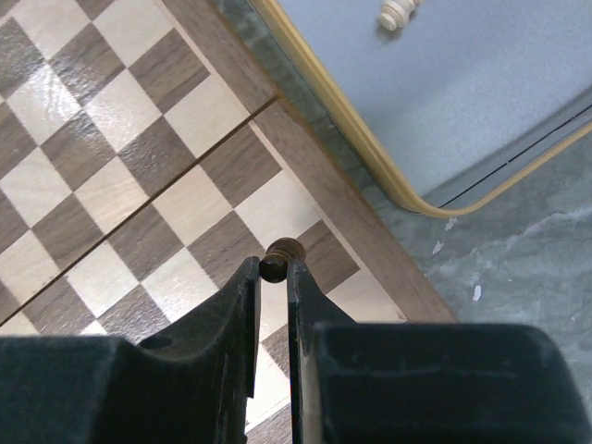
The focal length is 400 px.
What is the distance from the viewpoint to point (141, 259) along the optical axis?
200 mm

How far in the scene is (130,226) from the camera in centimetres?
20.0

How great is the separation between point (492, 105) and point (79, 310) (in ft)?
0.773

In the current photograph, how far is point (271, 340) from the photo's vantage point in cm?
19.7

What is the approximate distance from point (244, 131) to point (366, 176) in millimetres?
68

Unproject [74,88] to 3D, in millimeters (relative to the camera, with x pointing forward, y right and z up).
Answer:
(199, -111, 67)

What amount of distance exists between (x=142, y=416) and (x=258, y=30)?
211mm

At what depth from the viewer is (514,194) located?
0.208m

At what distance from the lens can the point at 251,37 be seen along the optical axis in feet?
0.702

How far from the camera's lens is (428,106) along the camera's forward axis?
0.675 feet

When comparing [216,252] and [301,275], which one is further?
[216,252]

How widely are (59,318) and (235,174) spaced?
119 millimetres

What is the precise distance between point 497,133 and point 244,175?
128 mm

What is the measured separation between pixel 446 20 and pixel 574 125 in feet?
0.270

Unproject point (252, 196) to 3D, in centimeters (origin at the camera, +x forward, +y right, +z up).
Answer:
(19.3, -2.1, 1.2)

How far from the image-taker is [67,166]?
201mm

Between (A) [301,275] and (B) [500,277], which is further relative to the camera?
(B) [500,277]

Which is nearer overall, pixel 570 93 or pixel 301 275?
pixel 301 275

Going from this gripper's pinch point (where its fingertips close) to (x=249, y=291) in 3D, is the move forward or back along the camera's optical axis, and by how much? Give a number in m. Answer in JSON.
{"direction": "back", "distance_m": 0.034}

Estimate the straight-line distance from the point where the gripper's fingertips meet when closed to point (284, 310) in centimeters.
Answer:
5.3

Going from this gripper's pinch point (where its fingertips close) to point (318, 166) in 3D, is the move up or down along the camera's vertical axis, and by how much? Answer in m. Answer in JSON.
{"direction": "up", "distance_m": 0.044}

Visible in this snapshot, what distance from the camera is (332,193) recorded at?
19.0cm

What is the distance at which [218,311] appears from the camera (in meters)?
0.094

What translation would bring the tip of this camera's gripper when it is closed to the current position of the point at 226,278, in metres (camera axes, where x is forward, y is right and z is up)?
(0.048, -0.027, -0.010)

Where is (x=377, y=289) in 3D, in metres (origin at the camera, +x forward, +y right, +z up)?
(0.191, 0.039, -0.032)
